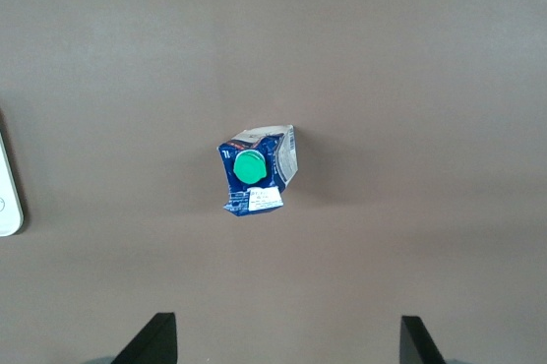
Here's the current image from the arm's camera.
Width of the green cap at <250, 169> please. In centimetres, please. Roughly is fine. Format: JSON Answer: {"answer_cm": 3}
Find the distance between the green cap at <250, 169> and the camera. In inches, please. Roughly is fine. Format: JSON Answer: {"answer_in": 15}
